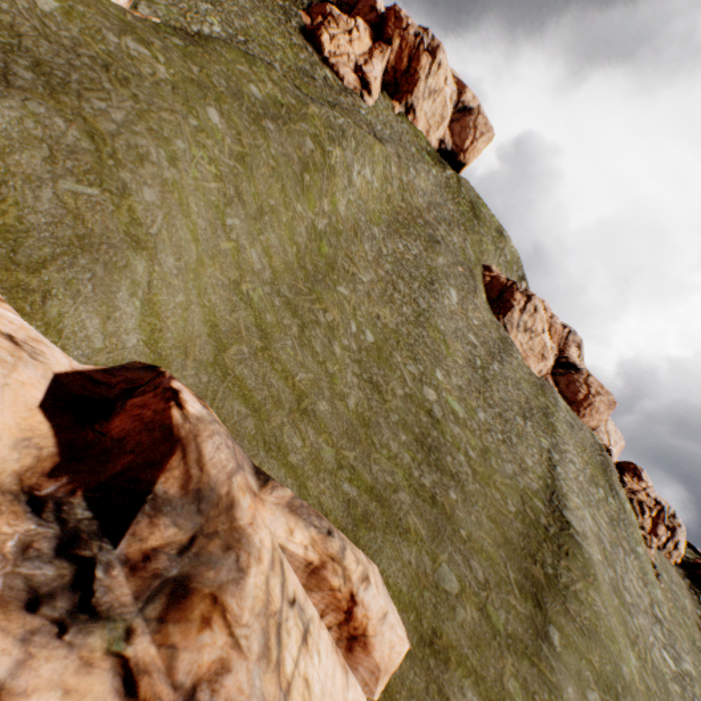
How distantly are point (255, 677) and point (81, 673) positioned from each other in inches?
108

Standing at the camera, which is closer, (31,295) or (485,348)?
(31,295)

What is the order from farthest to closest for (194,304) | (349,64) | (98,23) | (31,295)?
1. (349,64)
2. (98,23)
3. (194,304)
4. (31,295)

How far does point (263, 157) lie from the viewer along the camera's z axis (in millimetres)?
24633

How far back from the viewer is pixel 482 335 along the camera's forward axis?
45.3m

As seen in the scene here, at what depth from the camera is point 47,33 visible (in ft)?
52.7

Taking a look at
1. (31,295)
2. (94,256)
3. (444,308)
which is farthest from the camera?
(444,308)

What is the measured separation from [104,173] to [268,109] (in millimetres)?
17680

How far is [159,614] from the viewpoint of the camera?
6984 millimetres

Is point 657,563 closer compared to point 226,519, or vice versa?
point 226,519

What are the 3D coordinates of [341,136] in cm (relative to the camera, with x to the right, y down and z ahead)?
(-72, -1698, 3492)

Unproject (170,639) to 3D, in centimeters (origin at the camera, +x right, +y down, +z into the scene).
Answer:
(-301, 483, 677)

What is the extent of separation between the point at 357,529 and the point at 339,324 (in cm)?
1266

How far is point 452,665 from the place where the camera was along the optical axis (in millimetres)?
14010

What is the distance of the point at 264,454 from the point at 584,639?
18659 mm

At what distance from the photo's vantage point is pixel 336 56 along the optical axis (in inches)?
2324

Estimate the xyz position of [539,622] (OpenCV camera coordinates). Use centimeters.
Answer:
(865, 1245, 1888)

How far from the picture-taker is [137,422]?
9.43 m

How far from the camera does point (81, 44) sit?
17.0 meters

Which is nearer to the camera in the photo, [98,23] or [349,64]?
[98,23]

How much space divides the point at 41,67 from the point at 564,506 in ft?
118

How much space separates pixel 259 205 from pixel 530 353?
41.9 metres

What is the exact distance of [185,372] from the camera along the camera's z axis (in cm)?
1416
